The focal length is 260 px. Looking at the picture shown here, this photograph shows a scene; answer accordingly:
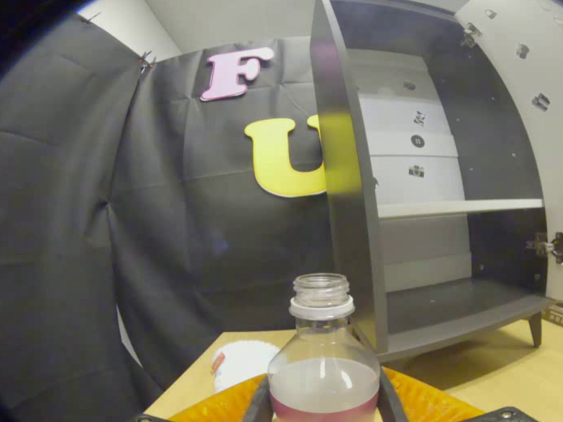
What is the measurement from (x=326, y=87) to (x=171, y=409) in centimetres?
73.8

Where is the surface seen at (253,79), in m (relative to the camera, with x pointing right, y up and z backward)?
(-0.133, 0.590, -0.901)

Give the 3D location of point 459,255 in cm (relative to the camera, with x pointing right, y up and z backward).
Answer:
(45.3, -11.8, -53.9)

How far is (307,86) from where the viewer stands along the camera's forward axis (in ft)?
2.87

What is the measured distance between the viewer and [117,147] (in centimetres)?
82.0

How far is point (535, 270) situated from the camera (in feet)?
0.98

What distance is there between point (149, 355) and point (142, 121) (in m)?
0.97

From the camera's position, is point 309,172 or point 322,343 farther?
point 309,172

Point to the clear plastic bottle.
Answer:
(324, 390)

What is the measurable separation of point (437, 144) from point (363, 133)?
0.44 metres

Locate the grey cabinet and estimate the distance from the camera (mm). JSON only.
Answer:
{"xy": [430, 192], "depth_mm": 575}

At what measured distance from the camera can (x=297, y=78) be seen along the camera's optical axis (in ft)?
2.92

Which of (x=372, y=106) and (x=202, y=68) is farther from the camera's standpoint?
(x=202, y=68)

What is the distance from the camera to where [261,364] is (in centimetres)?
31.8

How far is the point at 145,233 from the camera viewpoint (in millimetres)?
762

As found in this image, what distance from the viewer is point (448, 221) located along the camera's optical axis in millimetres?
554

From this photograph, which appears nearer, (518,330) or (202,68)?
(518,330)

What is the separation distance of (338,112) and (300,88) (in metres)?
0.60

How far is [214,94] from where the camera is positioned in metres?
0.89
